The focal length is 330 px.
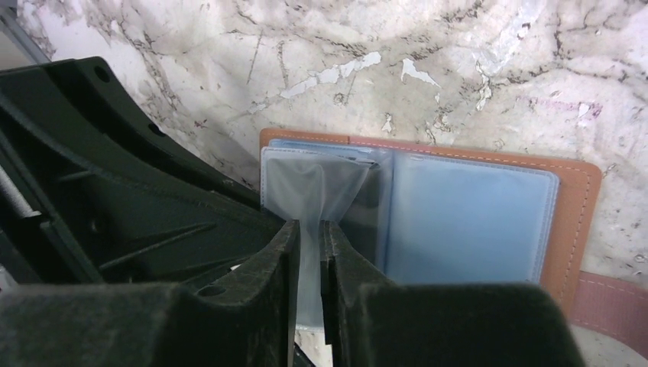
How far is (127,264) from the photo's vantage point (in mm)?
147

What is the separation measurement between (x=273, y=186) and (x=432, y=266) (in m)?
0.08

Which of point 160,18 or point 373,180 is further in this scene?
point 160,18

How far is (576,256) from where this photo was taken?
0.12 meters

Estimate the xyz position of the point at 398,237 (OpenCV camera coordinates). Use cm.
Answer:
(3.3, 2.3, 15.0)

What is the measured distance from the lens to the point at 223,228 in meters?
0.15

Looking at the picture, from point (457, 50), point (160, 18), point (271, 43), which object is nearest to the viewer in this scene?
point (457, 50)

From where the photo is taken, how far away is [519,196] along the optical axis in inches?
4.80

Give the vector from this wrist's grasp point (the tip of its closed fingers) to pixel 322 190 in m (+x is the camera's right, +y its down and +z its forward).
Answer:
(0.005, -0.016, 0.002)

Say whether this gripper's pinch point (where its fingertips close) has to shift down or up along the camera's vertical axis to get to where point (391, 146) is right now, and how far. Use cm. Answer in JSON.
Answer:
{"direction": "up", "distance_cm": 3.7}

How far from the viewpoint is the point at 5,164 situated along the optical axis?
0.11 meters

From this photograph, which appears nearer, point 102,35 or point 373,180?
point 373,180

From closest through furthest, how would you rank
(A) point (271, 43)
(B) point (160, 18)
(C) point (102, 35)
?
(A) point (271, 43)
(B) point (160, 18)
(C) point (102, 35)

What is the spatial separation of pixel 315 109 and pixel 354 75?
28 millimetres

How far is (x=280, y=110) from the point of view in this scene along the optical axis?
192 mm

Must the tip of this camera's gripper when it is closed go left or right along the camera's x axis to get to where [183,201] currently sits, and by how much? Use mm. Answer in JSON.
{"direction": "left", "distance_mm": 53}

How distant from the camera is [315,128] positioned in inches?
7.09

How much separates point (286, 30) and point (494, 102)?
11.5 cm

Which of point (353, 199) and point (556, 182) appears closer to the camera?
point (556, 182)

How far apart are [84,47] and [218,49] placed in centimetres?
20.0

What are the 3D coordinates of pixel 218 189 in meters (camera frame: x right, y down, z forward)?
(-0.051, 0.002, 0.157)

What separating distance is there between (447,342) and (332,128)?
151 mm

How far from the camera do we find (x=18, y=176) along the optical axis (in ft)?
0.37

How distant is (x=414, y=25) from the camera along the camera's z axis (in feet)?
0.47

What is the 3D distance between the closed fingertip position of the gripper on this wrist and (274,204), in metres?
0.02

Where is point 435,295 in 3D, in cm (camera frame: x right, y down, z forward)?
(1.1, 1.1, 3.3)

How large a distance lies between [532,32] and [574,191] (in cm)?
6.0
